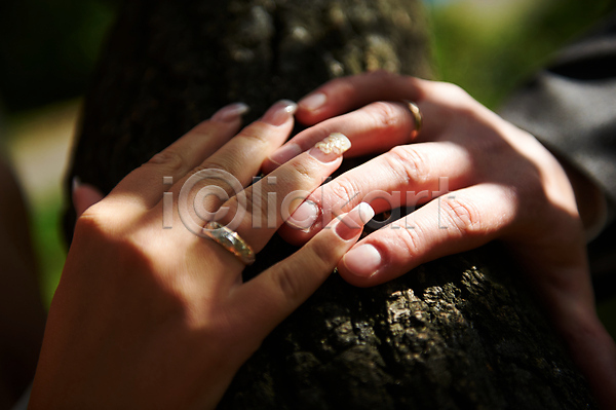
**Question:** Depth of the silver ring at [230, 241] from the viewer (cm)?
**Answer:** 15 cm.

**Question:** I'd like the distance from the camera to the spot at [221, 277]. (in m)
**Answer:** 0.14 m.

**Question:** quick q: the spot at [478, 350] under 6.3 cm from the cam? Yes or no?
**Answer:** No.

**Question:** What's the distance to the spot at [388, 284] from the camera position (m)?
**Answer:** 0.15 m.

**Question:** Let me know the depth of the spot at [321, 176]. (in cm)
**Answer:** 16 cm.

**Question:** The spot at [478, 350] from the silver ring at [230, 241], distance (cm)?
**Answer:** 9 cm.

